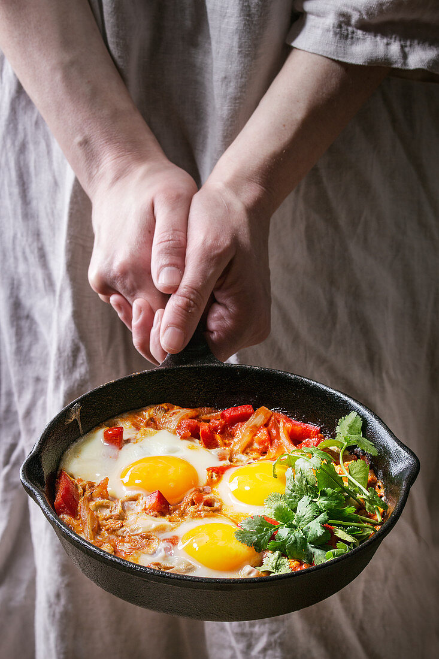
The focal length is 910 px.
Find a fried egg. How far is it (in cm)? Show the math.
Position in the image: (142, 463)
Edges: (63, 460), (220, 463)
Span in pixels = √((220 − 63)² + (463 − 460)²) = 157 px
True span ≈ 8.9 cm
Depth = focal length × true span ÷ span in pixels = 910 × 8.9 ÷ 157 = 51.6 cm
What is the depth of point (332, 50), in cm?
59.5
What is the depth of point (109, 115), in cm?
61.9
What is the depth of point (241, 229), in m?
0.569
